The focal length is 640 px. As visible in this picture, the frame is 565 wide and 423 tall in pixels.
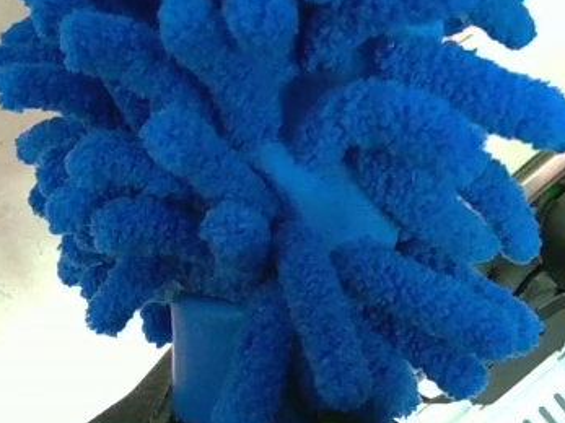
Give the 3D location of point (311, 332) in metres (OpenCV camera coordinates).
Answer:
(0.004, 0.017, 0.091)

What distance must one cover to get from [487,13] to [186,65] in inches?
1.68

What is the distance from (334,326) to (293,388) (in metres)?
0.016

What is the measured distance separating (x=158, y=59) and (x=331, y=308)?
0.042 metres

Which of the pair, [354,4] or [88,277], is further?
[88,277]

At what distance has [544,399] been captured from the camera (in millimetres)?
344

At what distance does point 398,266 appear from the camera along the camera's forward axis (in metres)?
0.094

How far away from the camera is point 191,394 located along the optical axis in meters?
0.100

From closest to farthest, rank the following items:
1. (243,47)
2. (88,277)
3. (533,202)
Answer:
(243,47) → (88,277) → (533,202)

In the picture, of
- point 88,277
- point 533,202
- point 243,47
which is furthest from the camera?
point 533,202

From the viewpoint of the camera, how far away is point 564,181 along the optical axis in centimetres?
34.5

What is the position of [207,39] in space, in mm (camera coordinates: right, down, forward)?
(-10, -22, 84)

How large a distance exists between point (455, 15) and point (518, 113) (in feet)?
0.050

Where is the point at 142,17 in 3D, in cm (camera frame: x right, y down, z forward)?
(-2.0, -2.8, 9.6)

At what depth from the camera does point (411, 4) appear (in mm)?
86

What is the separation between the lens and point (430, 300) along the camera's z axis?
0.091 metres

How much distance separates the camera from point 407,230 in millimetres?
98

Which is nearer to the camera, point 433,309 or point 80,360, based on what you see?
point 433,309

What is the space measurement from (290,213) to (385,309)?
0.020 metres

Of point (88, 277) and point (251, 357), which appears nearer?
point (251, 357)

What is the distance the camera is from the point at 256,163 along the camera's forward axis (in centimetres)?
9.3

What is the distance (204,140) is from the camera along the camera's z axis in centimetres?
8.9

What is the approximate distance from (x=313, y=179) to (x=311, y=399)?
3.4 centimetres
